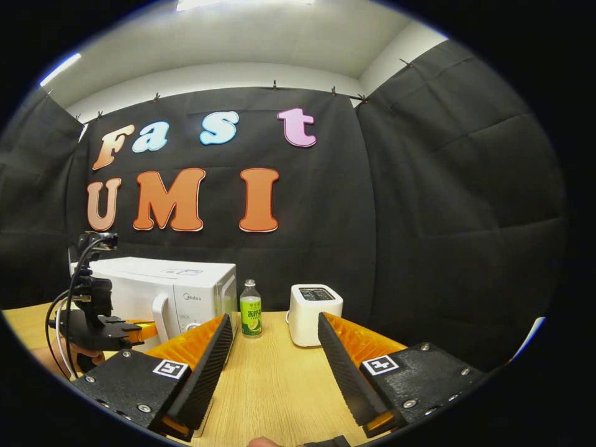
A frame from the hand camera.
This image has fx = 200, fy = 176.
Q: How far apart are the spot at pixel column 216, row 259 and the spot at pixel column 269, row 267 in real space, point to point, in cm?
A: approx. 21.4 cm
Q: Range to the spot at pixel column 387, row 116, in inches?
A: approx. 31.6 in
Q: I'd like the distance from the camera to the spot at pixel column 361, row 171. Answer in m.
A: approx. 0.856 m
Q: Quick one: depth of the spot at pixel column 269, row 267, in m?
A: approx. 0.747 m
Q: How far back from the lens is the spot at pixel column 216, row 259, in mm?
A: approx. 715 mm
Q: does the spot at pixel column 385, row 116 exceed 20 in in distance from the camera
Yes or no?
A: yes
